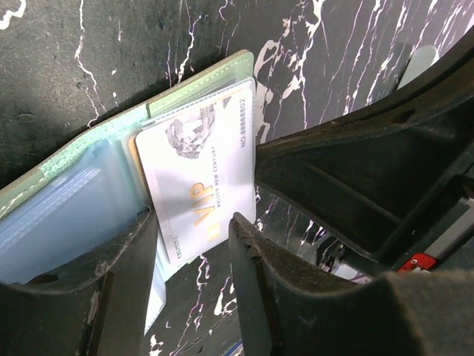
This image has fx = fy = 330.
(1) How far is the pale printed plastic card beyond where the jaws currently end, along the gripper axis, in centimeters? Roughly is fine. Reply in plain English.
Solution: 2 cm or so.
